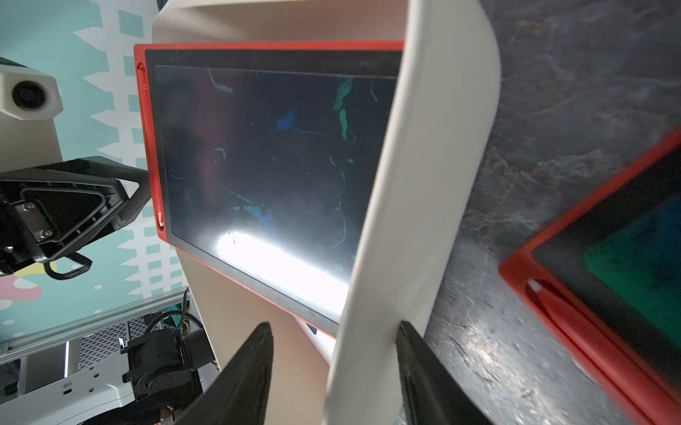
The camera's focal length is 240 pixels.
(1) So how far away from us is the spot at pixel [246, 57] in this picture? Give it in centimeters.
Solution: It's 13.7 cm away.
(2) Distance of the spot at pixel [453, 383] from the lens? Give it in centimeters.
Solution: Around 6.5 cm.
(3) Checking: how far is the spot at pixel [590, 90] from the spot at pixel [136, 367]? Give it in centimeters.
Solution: About 57.8 cm apart.
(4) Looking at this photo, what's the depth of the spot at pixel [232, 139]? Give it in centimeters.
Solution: That's 15.4 cm.
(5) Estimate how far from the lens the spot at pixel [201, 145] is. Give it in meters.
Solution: Approximately 0.169 m.
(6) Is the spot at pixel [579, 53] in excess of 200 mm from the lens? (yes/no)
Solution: no
